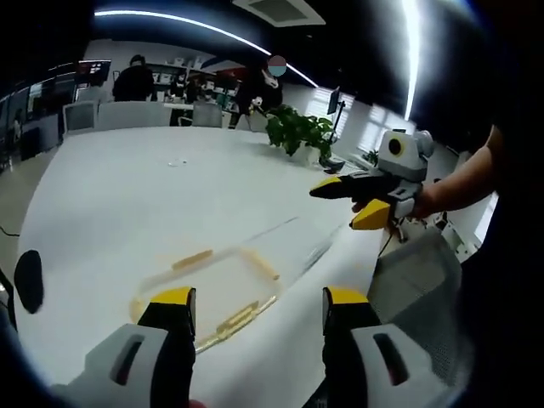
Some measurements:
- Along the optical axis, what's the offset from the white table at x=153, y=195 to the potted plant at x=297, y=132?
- 18.0 inches
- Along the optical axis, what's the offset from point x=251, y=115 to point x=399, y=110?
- 87.0 inches
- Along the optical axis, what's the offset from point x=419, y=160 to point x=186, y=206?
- 6.2 inches
